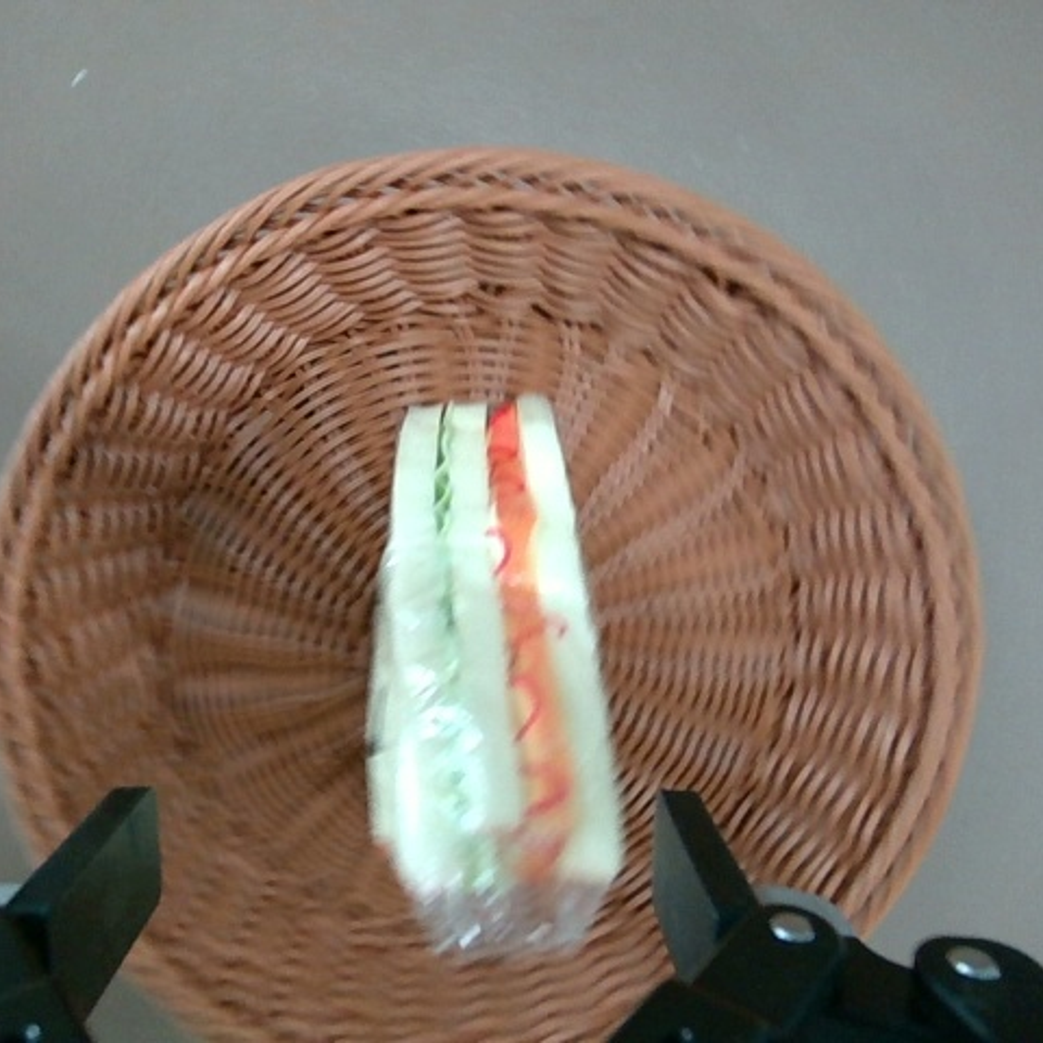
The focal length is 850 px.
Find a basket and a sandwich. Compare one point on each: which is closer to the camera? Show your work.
Basket: pixel (166, 503), depth ≈ 27.7 cm
Sandwich: pixel (492, 672), depth ≈ 19.6 cm
Comparison: 19.6 < 27.7
Answer: sandwich
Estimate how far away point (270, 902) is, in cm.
29.0
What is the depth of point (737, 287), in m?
0.239
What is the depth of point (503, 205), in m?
0.232
